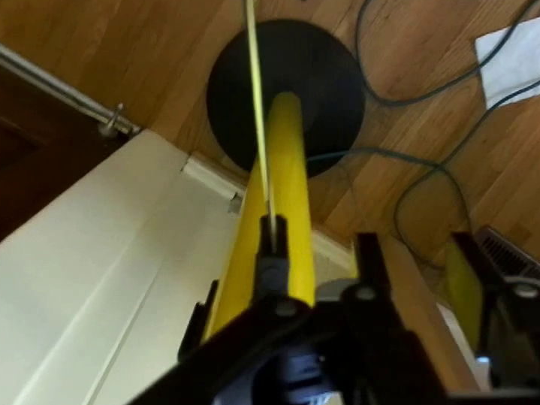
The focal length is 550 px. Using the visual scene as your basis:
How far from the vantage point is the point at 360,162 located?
1.31 metres

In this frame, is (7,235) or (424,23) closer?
(7,235)

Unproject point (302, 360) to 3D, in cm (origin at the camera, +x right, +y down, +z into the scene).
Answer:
(0.7, 3.4, 11.7)

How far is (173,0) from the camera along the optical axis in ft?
3.94

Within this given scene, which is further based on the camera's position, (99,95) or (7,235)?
(99,95)

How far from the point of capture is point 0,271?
0.62 metres

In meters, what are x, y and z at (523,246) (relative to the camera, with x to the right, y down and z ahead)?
(0.648, 0.111, 1.353)

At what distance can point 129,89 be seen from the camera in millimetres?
1274

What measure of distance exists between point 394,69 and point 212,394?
1222mm

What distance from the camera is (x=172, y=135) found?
4.289 ft

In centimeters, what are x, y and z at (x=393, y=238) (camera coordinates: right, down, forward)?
(31.1, 9.1, 136.0)

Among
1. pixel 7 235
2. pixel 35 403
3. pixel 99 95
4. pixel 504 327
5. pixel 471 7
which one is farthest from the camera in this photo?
pixel 99 95

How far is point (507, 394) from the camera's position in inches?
3.68

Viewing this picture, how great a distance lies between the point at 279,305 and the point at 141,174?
992 mm

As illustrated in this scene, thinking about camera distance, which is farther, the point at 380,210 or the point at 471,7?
the point at 380,210

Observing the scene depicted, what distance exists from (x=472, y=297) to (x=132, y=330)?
0.59m

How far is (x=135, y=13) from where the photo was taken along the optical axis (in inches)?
47.77

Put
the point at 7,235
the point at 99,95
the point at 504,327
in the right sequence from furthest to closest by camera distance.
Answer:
the point at 99,95 → the point at 7,235 → the point at 504,327

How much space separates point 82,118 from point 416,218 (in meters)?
0.81

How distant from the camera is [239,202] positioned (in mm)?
1278

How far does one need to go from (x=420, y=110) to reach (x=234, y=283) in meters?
1.04

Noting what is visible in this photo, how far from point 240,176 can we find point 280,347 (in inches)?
48.19

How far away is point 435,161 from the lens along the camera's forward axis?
1.30 metres
